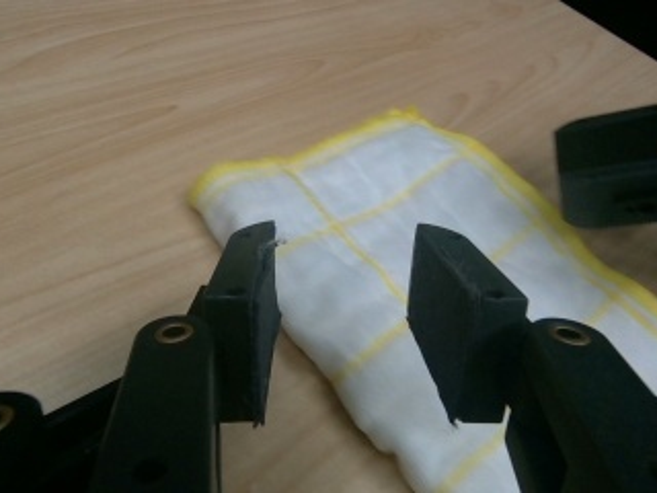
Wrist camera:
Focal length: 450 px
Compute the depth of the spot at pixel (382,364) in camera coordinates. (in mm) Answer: I'd say 150mm.
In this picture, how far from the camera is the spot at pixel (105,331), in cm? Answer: About 14.2cm from the camera.
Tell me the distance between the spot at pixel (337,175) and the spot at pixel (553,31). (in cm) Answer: About 28.6cm, straight-line.
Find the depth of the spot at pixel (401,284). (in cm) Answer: Looks like 17.3cm.
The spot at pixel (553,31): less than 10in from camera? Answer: no
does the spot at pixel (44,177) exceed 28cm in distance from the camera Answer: no
